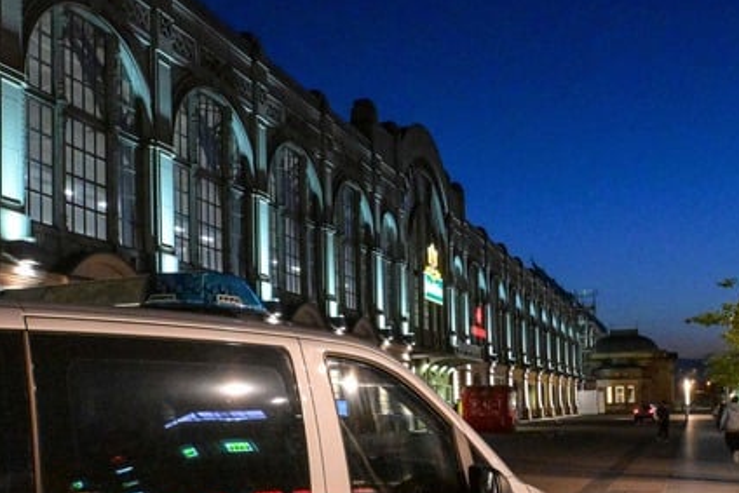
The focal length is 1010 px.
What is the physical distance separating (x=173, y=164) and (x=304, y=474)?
26.1 metres

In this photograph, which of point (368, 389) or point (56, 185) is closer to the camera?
point (368, 389)

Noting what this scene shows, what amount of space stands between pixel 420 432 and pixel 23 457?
1959mm

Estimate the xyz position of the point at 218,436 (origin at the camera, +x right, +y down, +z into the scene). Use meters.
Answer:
(-0.51, 0.65, 3.38)

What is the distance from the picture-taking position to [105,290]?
11293 mm

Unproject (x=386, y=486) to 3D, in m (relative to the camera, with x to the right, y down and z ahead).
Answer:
(0.06, 0.95, 3.91)

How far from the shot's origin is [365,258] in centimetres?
4507

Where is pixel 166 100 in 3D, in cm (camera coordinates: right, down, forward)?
(-560, -397, 2852)

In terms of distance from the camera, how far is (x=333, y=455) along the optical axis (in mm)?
3686

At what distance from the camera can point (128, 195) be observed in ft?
88.8

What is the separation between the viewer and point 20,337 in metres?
2.98

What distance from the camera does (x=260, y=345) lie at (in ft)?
12.1

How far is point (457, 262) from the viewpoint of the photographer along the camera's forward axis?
61341mm

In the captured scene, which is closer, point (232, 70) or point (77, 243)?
point (77, 243)

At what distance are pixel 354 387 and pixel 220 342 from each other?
0.72 m

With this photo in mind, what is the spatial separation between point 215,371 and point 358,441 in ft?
2.40

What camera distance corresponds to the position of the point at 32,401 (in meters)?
2.92

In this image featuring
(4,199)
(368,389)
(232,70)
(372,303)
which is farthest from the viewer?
(372,303)

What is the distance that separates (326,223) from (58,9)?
17242 mm

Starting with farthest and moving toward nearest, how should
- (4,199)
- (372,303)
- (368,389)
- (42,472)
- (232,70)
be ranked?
(372,303) > (232,70) > (4,199) > (368,389) > (42,472)

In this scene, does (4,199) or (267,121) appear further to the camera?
(267,121)

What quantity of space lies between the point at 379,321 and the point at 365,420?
4125 cm

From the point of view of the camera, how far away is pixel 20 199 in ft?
72.6
